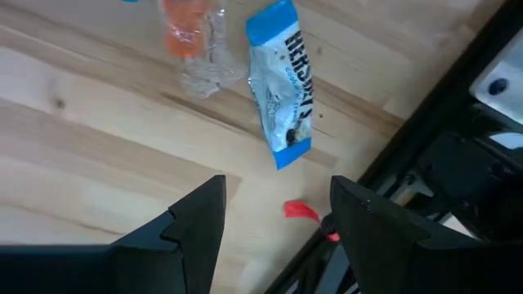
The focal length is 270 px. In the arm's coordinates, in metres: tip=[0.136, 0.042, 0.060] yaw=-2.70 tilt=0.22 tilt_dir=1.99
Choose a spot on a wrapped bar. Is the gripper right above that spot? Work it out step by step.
Wrapped bar: pixel (281, 82)
Spot straight below the gripper: (279, 127)
Offset right in the picture ≈ 0.000 m
Offset up in the picture ≈ 0.026 m
Picture right, in the arm's axes = (cos(yaw), sin(yaw)) = (cos(-2.70), sin(-2.70)) = (-0.904, -0.427)
Picture up, in the arm's axes = (-sin(yaw), cos(yaw)) = (0.427, -0.904)
Move = offset right · picture right + offset up · picture up = 0.000 · (-0.904, -0.427) + 0.026 · (0.427, -0.904) = (0.011, -0.024) m
Goal = tip + move = (0.136, 0.042) + (0.011, -0.024) = (0.147, 0.018) m
Distance to move = √(0.011² + (-0.024)²) = 0.026 m
Lined up (within 0.02 m)? 0.026 ≥ 0.02, so no
